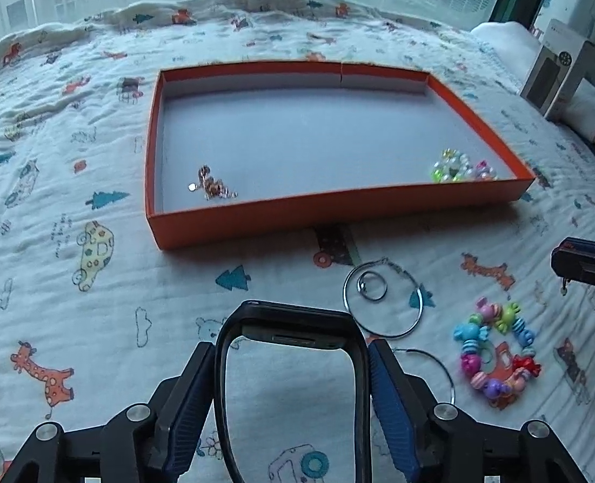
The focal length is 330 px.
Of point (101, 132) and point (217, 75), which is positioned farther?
point (217, 75)

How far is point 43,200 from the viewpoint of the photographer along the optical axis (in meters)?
0.194

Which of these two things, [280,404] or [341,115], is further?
[341,115]

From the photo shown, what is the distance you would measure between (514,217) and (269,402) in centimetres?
25.3

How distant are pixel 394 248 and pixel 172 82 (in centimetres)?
24.6

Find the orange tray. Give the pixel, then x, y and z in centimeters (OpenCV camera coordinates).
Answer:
(346, 205), at (2.9, -2.2, 19.5)

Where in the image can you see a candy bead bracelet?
(497, 352)

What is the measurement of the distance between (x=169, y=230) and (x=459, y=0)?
810 millimetres

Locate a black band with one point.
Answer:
(362, 430)

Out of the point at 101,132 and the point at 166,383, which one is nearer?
the point at 166,383

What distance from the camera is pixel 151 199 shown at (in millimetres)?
175

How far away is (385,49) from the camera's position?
435 millimetres

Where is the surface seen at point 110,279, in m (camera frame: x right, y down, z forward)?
(-0.107, 0.021, 0.168)

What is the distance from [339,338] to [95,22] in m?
0.547

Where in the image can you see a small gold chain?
(211, 185)

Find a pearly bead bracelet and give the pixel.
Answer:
[457, 167]

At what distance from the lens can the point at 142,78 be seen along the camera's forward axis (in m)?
0.299

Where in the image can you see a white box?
(557, 68)

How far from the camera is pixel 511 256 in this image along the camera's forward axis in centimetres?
22.1

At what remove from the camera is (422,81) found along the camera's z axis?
34.5cm

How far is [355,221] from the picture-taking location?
0.214 meters

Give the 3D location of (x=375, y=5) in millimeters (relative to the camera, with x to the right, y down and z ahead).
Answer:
(156, -476, 532)

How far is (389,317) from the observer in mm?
177
